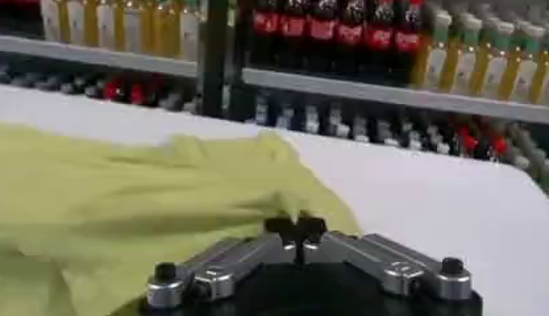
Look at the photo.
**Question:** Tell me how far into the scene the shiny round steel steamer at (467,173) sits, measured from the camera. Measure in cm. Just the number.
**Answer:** Not found.

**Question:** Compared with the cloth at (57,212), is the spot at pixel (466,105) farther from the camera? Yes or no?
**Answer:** Yes.

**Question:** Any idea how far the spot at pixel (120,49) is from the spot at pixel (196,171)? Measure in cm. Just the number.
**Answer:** 78.0

